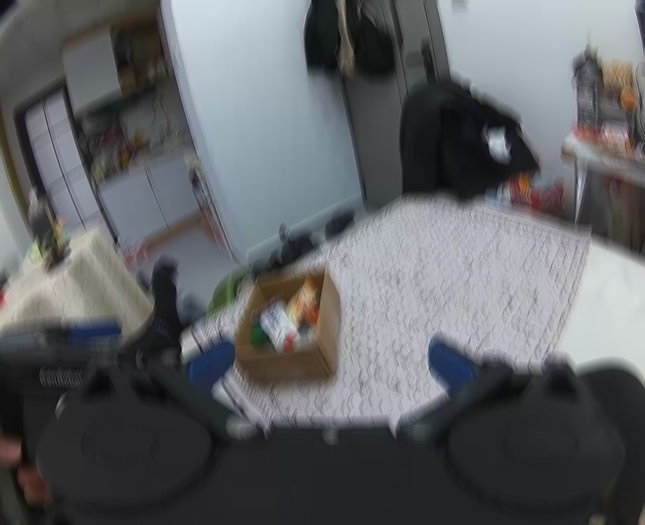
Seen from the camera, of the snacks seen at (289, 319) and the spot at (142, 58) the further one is the spot at (142, 58).
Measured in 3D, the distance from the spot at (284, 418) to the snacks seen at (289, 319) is 18 centimeters.
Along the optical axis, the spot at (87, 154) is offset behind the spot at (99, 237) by 132 centimeters.
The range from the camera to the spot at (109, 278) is 69 centimeters.
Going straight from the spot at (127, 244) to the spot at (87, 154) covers 108 centimeters.
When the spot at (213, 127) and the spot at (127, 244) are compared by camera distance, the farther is the spot at (127, 244).
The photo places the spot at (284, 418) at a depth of 42 centimeters.
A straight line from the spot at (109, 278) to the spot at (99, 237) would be 14 centimeters long.
